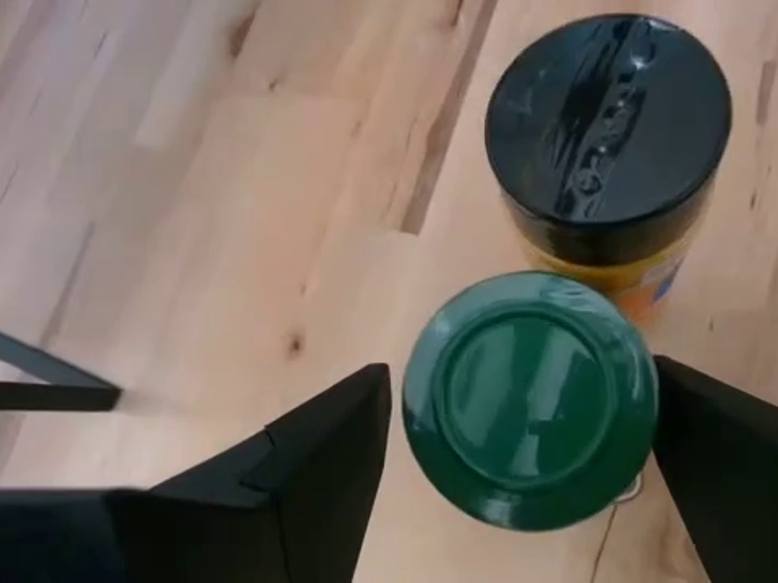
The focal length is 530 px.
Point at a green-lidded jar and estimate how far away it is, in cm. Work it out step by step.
Position in the image: (530, 399)
Edge pixels: (409, 362), (652, 443)
Apparent size = sqrt((652 - 409)**2 + (443 - 362)**2) = 256 px
Physical size ~ 4.4 cm
Depth = focal length * physical size / apparent size = 530 * 4.4 / 256 = 9.1 cm
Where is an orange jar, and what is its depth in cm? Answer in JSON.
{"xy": [608, 154], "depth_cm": 9.3}
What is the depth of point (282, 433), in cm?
7.2
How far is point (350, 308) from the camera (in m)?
0.224
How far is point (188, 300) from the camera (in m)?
0.245
